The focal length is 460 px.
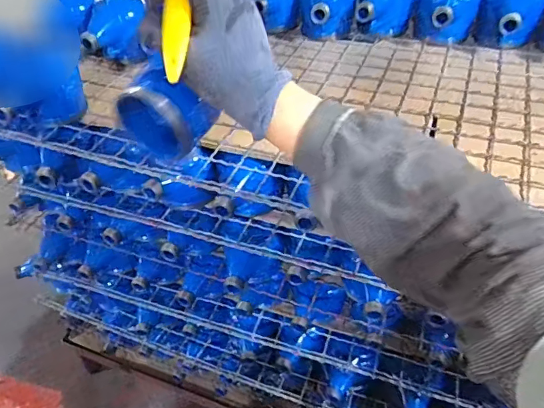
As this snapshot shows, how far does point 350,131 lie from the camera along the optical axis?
35.4 cm

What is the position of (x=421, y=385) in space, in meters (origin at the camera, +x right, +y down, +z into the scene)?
(0.201, 0.248, 0.627)

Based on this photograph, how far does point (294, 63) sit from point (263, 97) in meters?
0.368

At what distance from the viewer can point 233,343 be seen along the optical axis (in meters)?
0.760

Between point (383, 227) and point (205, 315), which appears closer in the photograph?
point (383, 227)

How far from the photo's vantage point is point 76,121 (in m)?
0.593

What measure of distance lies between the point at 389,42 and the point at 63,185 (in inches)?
20.50

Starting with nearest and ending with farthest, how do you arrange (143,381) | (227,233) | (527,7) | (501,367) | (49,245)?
(501,367) < (227,233) < (527,7) < (49,245) < (143,381)

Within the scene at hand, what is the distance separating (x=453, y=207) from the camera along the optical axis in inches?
13.22

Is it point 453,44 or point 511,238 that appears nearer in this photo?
point 511,238

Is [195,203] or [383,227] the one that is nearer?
[383,227]

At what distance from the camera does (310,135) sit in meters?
0.358

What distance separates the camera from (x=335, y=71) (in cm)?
67.8

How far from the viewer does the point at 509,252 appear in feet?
1.058

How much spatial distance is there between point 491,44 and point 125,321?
0.729 meters

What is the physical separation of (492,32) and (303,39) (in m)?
0.268

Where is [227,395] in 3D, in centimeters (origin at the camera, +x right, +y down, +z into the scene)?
(-8.8, 36.7, 85.0)

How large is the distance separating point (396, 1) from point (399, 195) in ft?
1.584

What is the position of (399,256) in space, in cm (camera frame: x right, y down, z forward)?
(9.6, 4.1, 36.1)

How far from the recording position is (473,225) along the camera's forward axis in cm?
33.1

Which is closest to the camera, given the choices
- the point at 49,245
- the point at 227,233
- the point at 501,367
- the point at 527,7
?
the point at 501,367

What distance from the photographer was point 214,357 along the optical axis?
77.7 cm

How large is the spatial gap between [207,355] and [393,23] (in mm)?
616
